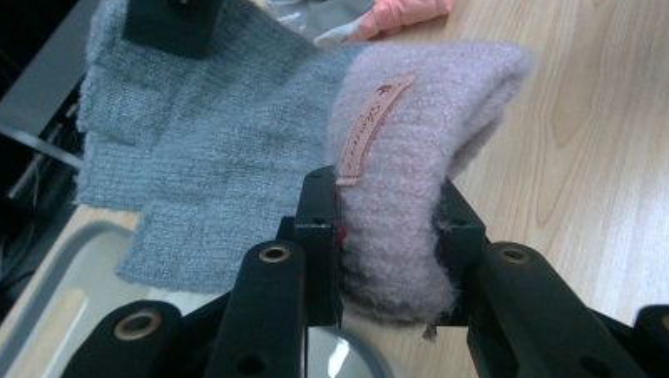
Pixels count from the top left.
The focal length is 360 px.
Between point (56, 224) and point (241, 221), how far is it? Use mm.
approx 1752 mm
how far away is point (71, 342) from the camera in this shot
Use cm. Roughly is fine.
About 28 cm from the camera.
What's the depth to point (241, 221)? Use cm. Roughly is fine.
Estimated at 11 cm.
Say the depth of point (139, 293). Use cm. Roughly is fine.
Its depth is about 32 cm.
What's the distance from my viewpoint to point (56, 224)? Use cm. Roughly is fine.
147 cm or so.
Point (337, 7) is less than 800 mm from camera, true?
Yes
